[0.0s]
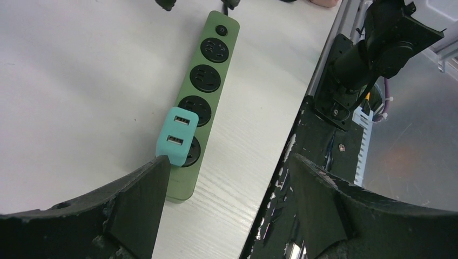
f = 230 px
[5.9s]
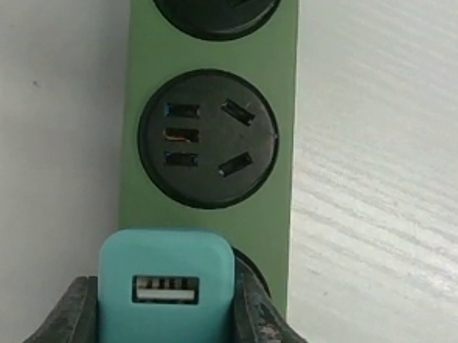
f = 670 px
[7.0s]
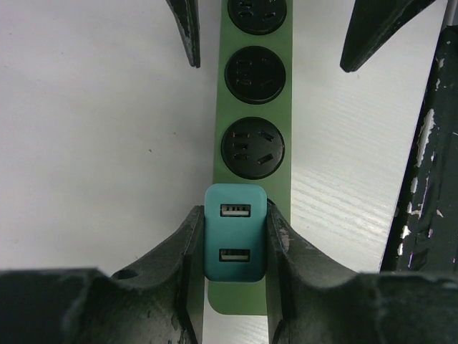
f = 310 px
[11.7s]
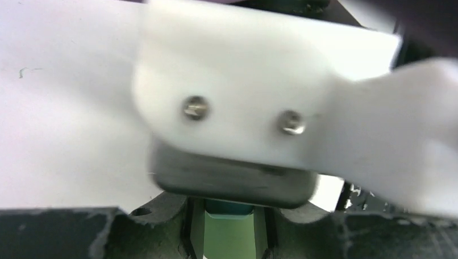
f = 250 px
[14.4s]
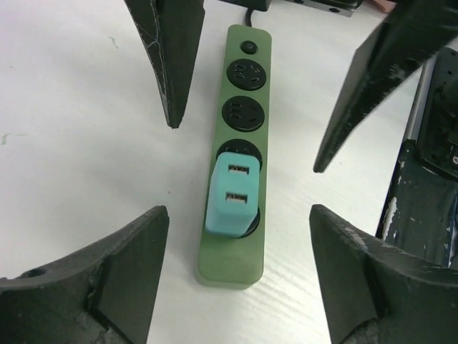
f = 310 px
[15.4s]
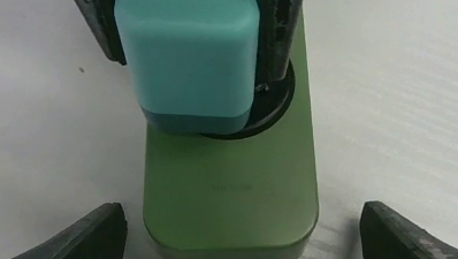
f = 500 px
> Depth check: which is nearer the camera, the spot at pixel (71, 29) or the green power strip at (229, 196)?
the green power strip at (229, 196)
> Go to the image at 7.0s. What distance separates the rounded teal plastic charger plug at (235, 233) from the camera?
~12.3 centimeters
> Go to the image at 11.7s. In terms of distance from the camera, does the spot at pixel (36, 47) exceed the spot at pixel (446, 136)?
yes
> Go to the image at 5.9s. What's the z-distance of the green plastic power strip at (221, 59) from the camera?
~17.8 centimeters
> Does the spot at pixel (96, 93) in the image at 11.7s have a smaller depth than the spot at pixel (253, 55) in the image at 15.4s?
no
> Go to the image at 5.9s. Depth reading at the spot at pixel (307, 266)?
~20.8 centimeters
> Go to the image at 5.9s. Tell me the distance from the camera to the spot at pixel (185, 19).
~17.7 centimeters
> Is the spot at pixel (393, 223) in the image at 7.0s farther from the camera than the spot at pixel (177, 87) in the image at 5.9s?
yes
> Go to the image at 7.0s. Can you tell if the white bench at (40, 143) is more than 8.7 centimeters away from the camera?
yes
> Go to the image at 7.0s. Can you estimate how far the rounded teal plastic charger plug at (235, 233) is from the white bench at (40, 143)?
~16.4 centimeters
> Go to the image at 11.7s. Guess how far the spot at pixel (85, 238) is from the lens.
~3.3 centimeters
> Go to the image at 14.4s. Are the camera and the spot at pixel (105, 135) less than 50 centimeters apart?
yes
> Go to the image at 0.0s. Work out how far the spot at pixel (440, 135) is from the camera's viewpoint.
~46.1 centimeters
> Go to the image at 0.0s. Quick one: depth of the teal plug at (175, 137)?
~18.5 centimeters
